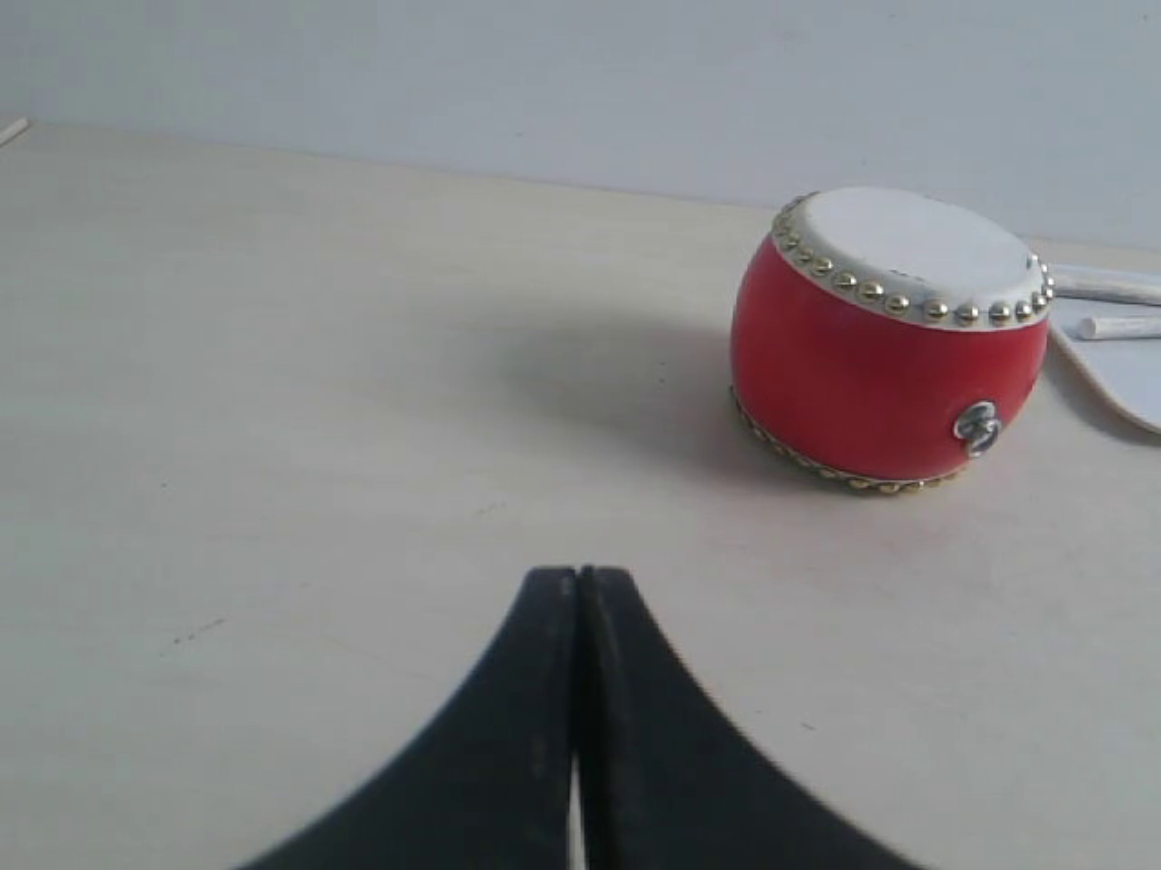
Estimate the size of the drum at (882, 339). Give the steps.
Actual size: about 13.1 cm
Opposite edges: (738, 291), (1030, 388)
Apparent size = sqrt((1030 - 738)^2 + (388 - 291)^2) = 308 px
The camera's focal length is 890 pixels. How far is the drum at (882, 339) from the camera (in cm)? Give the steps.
Depth = focal length * actual size / apparent size = 890 * 13.1 / 308 = 37.9 cm
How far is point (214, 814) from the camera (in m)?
0.262
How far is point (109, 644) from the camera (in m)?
0.304
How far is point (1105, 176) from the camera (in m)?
0.630
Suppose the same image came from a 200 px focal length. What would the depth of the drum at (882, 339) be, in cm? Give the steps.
Depth = focal length * actual size / apparent size = 200 * 13.1 / 308 = 8.5 cm
